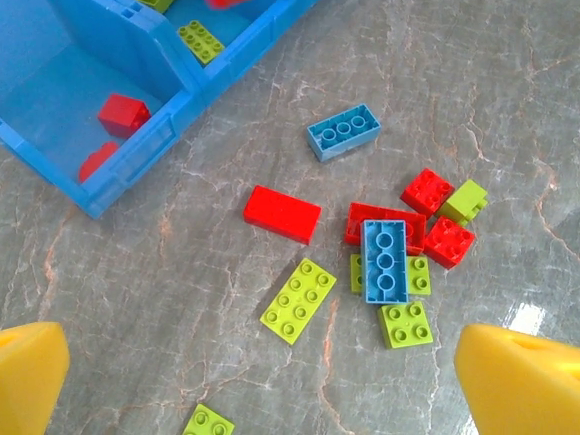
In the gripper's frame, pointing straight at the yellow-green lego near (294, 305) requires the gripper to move down.
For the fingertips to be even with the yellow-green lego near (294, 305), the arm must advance 175 millimeters.
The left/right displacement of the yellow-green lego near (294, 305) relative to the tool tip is 27 millimeters to the right.
